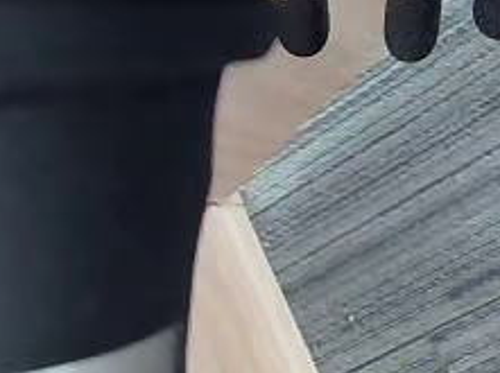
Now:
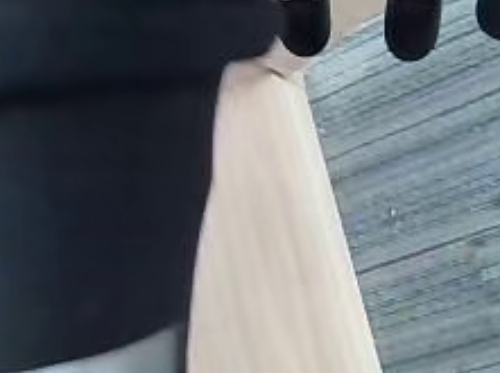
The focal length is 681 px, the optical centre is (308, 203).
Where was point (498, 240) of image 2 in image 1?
[459, 333]
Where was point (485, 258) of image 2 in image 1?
[449, 353]
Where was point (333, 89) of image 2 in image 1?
[271, 201]
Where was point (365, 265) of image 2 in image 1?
out of view
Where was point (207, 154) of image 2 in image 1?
on the gripper
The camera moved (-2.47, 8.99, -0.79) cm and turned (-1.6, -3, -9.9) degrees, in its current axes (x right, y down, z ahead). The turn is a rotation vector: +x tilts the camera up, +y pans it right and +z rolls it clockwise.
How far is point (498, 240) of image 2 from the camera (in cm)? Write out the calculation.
In image 1: (459, 333)
Lens distortion: small
Without the rotation = (459, 333) rotated by (1.6, 3, 9.9) degrees = (472, 342)
Disparity in y = 342 - 240 = 102 px
Pixels from centre = 342 - 203 = 139 px
Depth = (focal length · move down - pixels from centre · move ahead) / disparity = (681 · 8.99 - 139 · (-0.79)) / 102 = (6122.19 - (-109.81)) / 102 = 6232 / 102 = 61.1 cm
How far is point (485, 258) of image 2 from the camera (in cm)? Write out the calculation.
In image 1: (449, 353)
Lens distortion: small
Without the rotation = (449, 353) rotated by (1.6, 3, 9.9) degrees = (459, 360)
Disparity in y = 360 - 258 = 102 px
Pixels from centre = 360 - 203 = 157 px
Depth = (focal length · move down - pixels from centre · move ahead) / disparity = (681 · 8.99 - 157 · (-0.79)) / 102 = (6122.19 - (-124.03)) / 102 = 6246.22 / 102 = 61.2 cm
